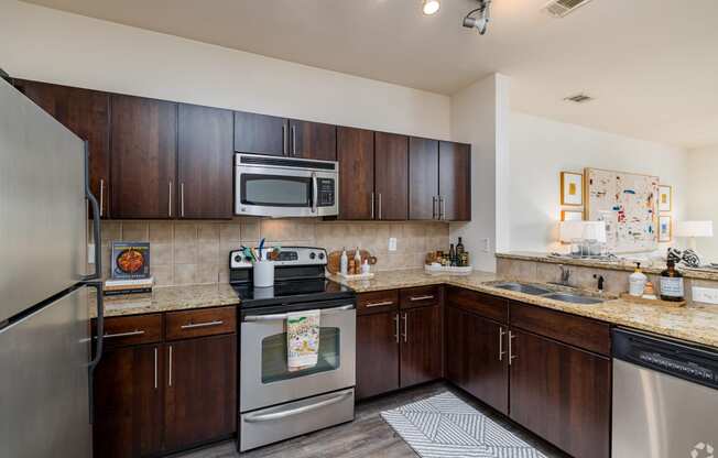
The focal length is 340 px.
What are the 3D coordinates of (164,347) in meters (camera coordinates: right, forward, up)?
(-1.08, 1.90, -0.66)

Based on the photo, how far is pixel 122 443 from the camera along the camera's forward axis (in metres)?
1.82

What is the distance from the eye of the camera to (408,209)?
3016mm

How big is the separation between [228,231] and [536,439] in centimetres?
253

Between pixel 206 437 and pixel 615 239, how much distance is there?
211 inches

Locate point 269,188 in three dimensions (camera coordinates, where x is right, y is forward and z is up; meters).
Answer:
(-0.64, 2.43, 0.29)

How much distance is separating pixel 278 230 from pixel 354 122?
1219 mm

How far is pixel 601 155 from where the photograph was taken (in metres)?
4.82

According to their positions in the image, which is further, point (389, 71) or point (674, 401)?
point (389, 71)

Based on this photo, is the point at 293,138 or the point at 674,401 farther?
the point at 293,138

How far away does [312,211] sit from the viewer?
257cm

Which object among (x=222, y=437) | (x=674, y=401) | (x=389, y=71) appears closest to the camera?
(x=674, y=401)

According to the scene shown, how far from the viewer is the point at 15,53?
2.11 m

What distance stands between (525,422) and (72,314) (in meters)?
2.42

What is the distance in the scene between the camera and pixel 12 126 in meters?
0.76

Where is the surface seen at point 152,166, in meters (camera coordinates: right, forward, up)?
(-1.29, 2.14, 0.39)

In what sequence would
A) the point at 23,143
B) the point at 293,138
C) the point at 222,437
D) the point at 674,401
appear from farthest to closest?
1. the point at 293,138
2. the point at 222,437
3. the point at 674,401
4. the point at 23,143

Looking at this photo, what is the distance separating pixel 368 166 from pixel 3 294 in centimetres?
236

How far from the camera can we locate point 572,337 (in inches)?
74.1

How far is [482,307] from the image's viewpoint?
247 cm

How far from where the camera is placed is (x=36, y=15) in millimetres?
2160

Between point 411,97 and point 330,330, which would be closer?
point 330,330

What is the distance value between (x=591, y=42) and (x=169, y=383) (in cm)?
360
